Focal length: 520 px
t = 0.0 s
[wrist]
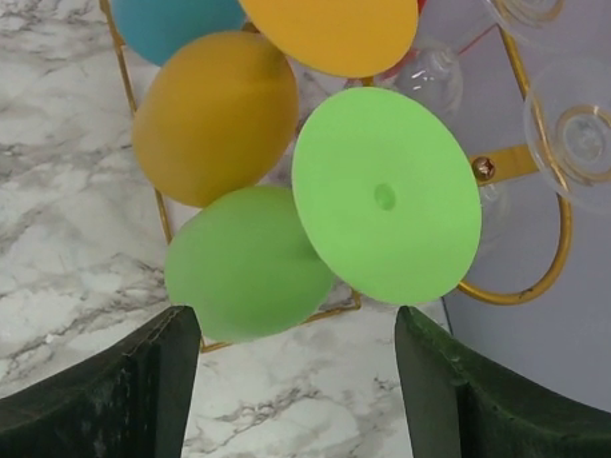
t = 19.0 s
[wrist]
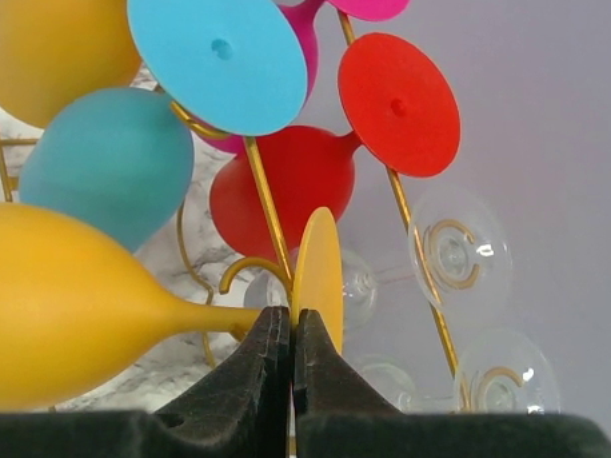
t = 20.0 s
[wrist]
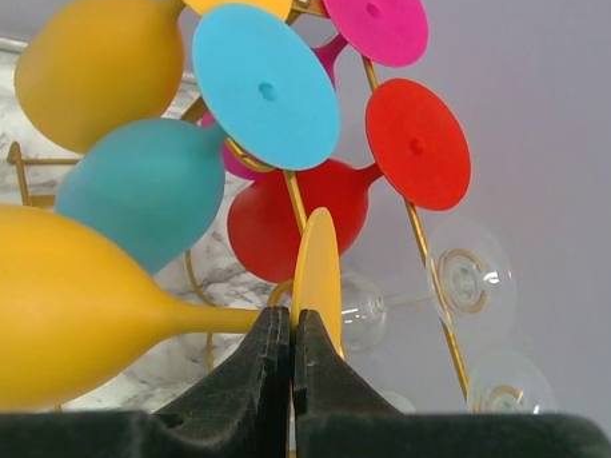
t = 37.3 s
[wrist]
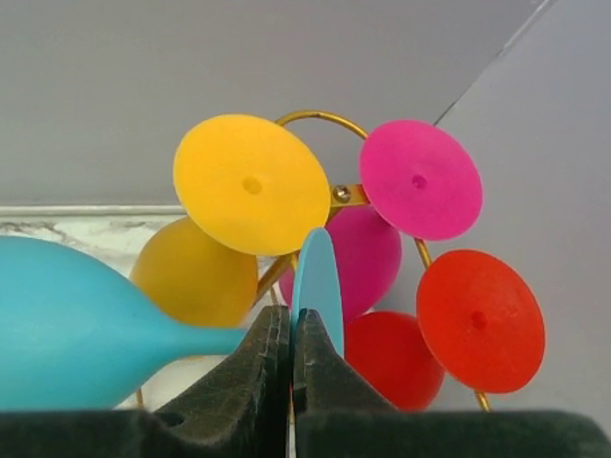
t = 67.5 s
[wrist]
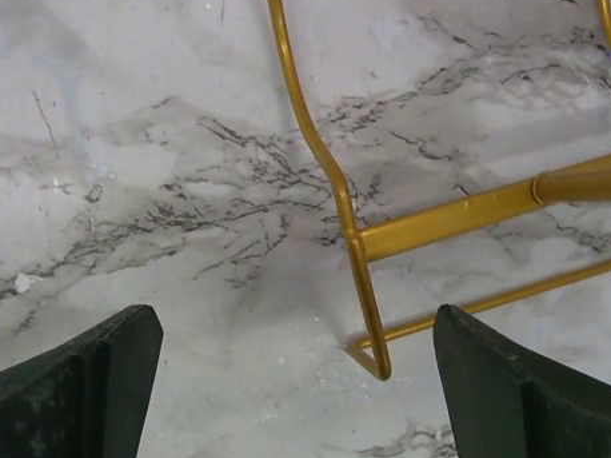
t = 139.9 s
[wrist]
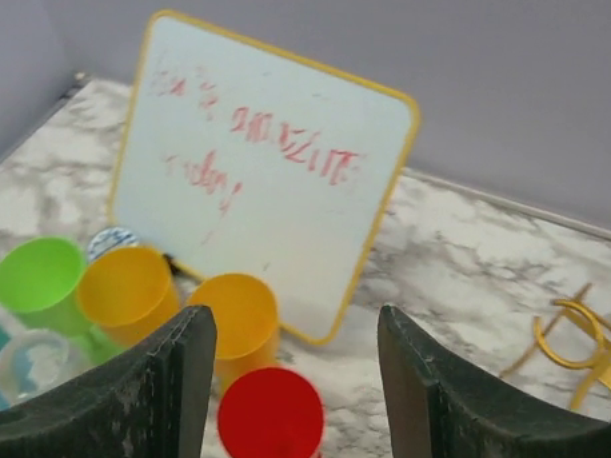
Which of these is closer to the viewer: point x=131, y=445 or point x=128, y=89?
point x=131, y=445

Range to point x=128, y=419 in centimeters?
8.5

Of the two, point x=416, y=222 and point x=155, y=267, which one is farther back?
point x=416, y=222

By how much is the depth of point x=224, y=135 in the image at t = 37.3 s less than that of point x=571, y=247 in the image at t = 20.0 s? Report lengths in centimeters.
15.3

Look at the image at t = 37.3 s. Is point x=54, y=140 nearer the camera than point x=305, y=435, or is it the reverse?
point x=305, y=435

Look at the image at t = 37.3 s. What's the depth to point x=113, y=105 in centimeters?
45.0

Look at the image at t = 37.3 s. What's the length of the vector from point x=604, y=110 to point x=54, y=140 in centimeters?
46.4

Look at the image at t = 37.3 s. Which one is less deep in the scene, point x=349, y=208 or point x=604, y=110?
point x=349, y=208

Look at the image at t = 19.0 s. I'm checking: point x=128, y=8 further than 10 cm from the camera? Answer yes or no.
yes

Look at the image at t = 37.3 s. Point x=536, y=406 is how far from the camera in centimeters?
45.7

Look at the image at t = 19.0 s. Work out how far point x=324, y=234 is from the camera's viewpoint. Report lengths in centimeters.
17.9

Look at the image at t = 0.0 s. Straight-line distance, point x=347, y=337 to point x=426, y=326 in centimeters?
41.4

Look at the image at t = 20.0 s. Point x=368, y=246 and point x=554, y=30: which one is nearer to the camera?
point x=554, y=30

